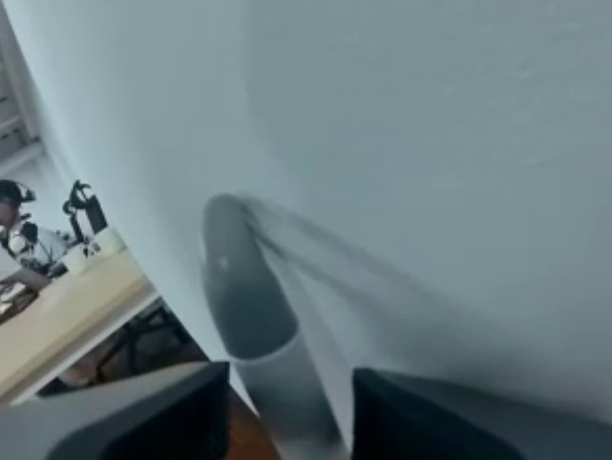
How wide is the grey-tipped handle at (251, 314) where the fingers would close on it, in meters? 0.020 meters
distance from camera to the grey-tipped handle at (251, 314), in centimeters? 8.4 centimeters
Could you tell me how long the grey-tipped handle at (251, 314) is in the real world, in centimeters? 4.5 centimeters
